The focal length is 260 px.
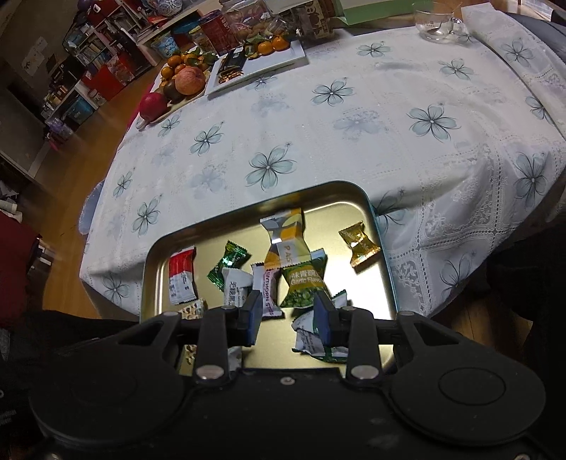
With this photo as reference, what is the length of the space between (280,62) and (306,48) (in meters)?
0.103

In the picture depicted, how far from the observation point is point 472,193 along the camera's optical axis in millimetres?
249

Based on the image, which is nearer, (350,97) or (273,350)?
(273,350)

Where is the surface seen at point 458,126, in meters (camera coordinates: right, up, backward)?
(0.238, 0.149, -0.295)

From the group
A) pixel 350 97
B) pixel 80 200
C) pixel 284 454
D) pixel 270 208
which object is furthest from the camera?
pixel 80 200

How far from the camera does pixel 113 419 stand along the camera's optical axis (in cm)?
3.3

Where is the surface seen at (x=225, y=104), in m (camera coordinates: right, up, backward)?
(-0.134, 0.269, -0.503)

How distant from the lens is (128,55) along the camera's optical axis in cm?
193.1

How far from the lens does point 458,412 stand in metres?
0.036

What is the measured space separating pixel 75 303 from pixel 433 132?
1591mm

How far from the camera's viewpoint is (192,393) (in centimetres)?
4.8

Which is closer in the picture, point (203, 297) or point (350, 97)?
point (203, 297)

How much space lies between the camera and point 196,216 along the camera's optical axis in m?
0.384

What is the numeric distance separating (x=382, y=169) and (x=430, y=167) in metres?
0.062

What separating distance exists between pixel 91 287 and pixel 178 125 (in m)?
0.420

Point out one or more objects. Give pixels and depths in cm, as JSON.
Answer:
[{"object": "white-green packet", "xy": [307, 335], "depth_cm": 22.2}, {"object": "garlic pea packet", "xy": [304, 283], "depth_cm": 24.8}]

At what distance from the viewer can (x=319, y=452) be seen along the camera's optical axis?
34 mm

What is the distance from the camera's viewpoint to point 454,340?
6.4 centimetres
